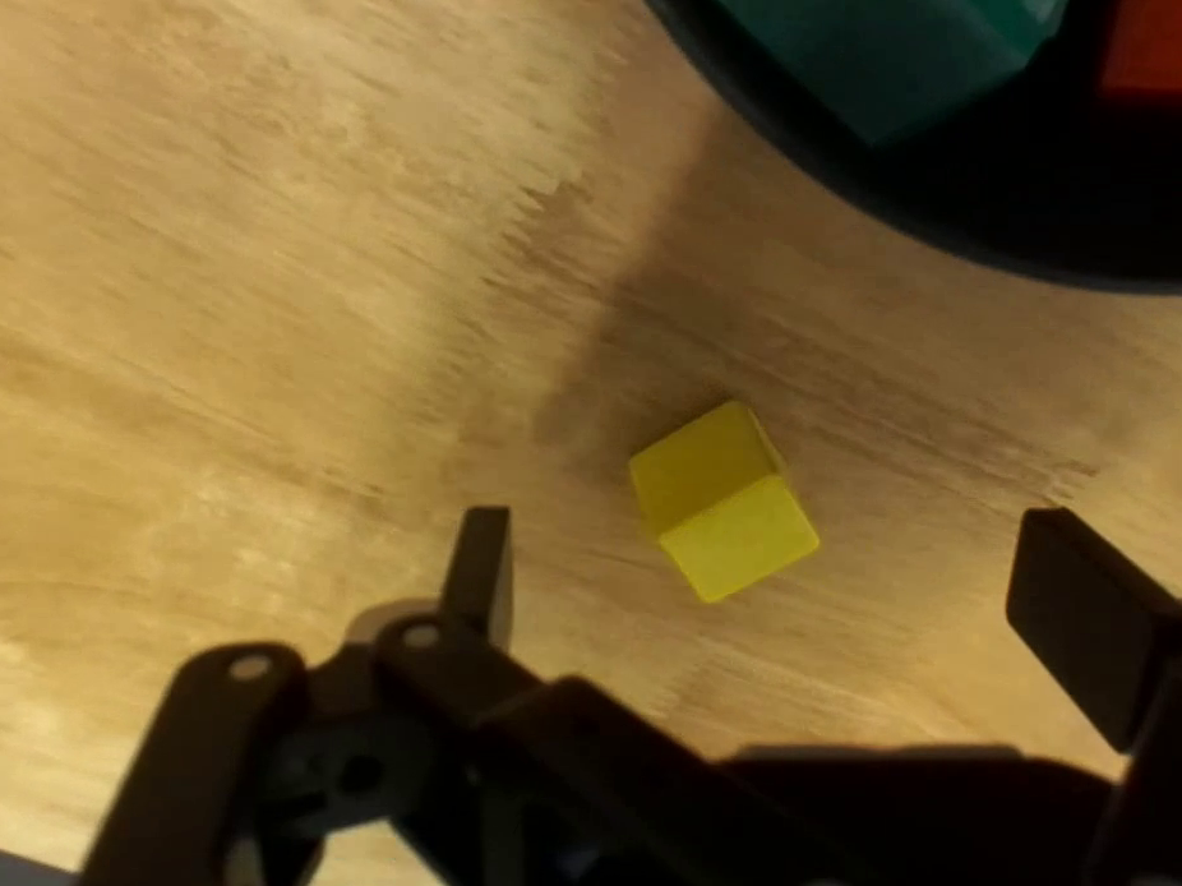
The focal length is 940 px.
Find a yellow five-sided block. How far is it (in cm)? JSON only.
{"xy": [728, 521], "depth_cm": 18.6}
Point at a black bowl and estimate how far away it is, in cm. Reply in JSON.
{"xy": [1090, 195], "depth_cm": 12.8}
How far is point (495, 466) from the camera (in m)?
0.201
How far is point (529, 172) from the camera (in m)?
0.175
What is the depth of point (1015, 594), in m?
0.161
